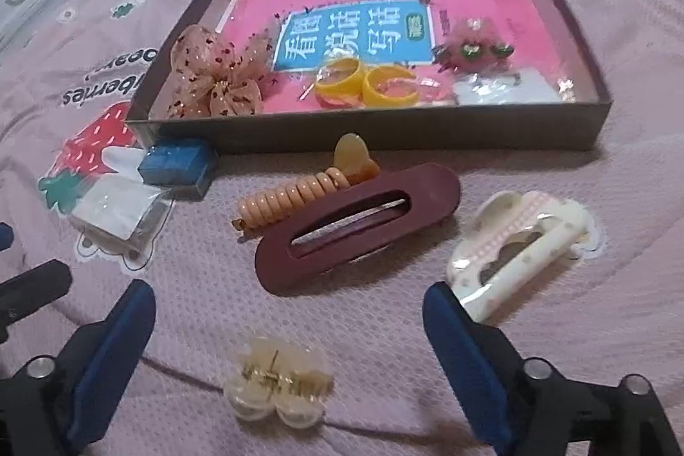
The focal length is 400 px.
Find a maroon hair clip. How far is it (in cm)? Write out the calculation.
Pixel: (409, 200)
Endpoints: (255, 268), (455, 175)
Apparent size = √((455 - 255)² + (268 - 175)²) = 221 px
Physical size ≈ 10.8 cm
Depth = focal length · physical size / apparent size = 400 · 10.8 / 221 = 19.5 cm
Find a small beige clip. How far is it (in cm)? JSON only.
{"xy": [284, 377], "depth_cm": 14.5}
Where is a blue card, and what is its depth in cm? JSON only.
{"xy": [377, 32], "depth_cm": 28.1}
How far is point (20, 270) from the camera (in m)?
0.248
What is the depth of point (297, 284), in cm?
18.8
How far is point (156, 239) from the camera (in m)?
0.230
